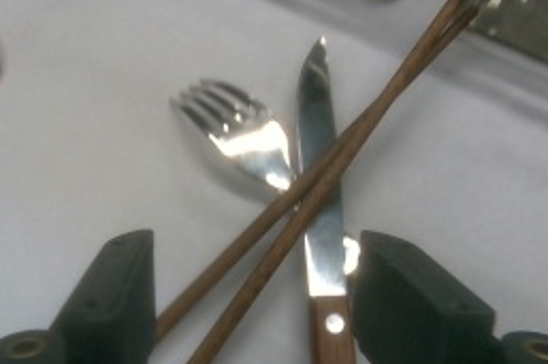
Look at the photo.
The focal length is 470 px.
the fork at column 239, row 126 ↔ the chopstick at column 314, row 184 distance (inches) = 1.4
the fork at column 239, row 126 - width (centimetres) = 2.5
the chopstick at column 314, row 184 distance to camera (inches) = 6.6
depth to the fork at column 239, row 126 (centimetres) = 17.5
